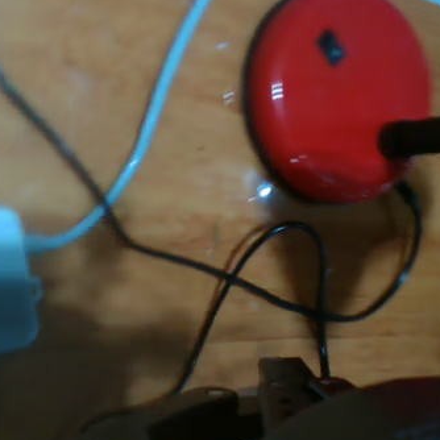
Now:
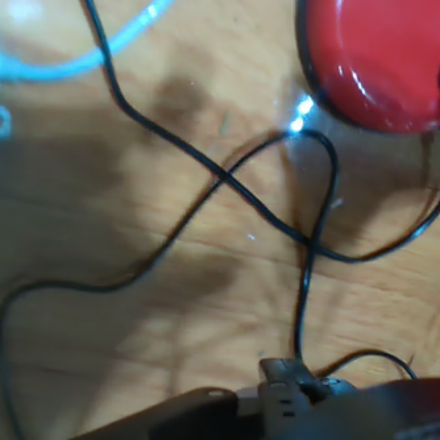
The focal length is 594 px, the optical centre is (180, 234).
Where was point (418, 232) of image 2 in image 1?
[403, 276]
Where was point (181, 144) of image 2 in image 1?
[186, 262]
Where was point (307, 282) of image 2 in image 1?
[324, 348]
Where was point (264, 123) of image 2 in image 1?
[248, 223]
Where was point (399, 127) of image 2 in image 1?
[359, 196]
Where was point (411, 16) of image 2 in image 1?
[342, 108]
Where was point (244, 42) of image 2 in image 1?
[214, 164]
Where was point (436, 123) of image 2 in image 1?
[388, 184]
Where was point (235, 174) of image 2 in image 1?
[239, 274]
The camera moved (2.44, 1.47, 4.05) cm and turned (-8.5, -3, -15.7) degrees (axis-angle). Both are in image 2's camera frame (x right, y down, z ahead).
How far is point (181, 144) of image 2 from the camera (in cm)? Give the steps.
Same point in image 1: (186, 262)
Lens distortion: small
Corrected for the turn = (186, 262) rotated by (8.5, 3, 15.7) degrees = (221, 180)
Disparity in x = 221 − 181 = 40 px
Pixels from centre = 221 − 180 = 41 px
Depth = (focal length × move right − pixels from centre × move ahead) ÷ disparity = (594 × 2.44 − 41 × 4.05) ÷ 40 = (1449.36 − 166.05) ÷ 40 = 1283.31 ÷ 40 = 32.1 cm
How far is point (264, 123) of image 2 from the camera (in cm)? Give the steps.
Same point in image 1: (248, 223)
Lens distortion: small
Corrected for the turn = (248, 223) rotated by (8.5, 3, 15.7) degrees = (293, 158)
Disparity in y = 158 − 123 = 35 px
Pixels from centre = 158 − 234 = -76 px
Depth = (focal length × move down − pixels from centre × move ahead) ÷ disparity = (594 × 1.47 − (-76) × 4.05) ÷ 35 = (873.18 − (-307.8)) ÷ 35 = 1180.98 ÷ 35 = 33.7 cm
